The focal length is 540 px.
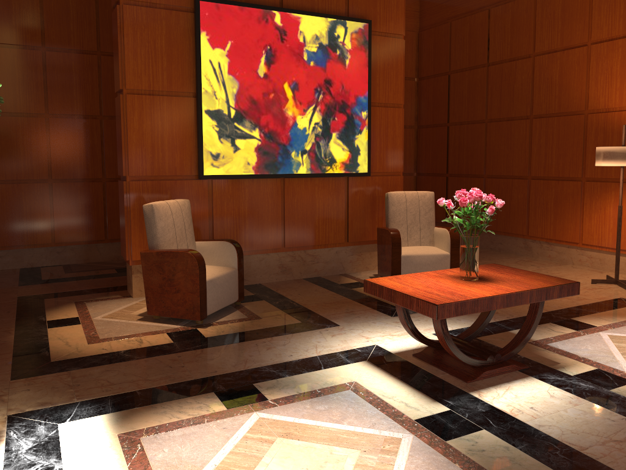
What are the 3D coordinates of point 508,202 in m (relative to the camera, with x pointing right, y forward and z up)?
(2.74, 7.57, 0.15)

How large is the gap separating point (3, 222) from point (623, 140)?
702 centimetres

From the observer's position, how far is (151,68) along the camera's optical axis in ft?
16.6

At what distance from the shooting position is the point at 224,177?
541 centimetres

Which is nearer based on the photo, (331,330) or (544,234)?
(331,330)

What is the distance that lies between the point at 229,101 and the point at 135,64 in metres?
0.93

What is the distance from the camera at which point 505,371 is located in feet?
10.9

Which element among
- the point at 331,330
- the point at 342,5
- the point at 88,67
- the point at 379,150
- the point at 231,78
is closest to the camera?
the point at 331,330

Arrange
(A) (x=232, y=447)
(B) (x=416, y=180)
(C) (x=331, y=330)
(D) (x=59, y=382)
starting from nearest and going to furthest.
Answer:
(A) (x=232, y=447), (D) (x=59, y=382), (C) (x=331, y=330), (B) (x=416, y=180)

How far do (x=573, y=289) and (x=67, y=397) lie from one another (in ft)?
10.1

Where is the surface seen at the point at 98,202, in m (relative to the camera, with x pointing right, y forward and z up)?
(-2.77, 7.00, 0.14)

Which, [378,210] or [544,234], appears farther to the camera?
[544,234]

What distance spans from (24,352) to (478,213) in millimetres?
3203

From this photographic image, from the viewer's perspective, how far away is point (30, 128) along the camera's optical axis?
6.57 meters

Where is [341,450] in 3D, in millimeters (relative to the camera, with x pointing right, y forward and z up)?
(129, 2452, -1074)

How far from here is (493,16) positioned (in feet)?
25.1

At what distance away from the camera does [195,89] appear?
208 inches

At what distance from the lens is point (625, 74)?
6015 millimetres

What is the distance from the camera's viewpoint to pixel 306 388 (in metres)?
3.12

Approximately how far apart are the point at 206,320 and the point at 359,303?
1404mm

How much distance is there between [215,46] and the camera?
5270 mm

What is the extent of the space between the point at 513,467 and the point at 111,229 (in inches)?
236
